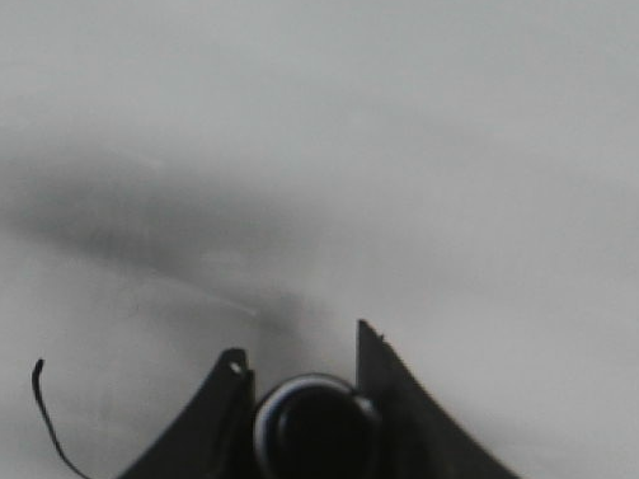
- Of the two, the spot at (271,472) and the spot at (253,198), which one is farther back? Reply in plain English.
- Of the pair the spot at (271,472) and the spot at (253,198), the one farther out is the spot at (253,198).
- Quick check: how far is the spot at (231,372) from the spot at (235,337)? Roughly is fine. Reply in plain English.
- As the crow flies, the spot at (231,372) to the spot at (235,337) is 9 cm.
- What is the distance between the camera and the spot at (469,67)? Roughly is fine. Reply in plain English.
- The range from the camera to the spot at (469,67) is 19 cm.
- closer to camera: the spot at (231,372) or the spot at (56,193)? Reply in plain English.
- Between the spot at (231,372) and the spot at (56,193), the one that comes first in depth is the spot at (231,372).
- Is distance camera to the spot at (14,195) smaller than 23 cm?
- Yes
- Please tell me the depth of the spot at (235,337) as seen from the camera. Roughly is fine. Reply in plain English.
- Seen from the camera, the spot at (235,337) lies at a depth of 19 cm.
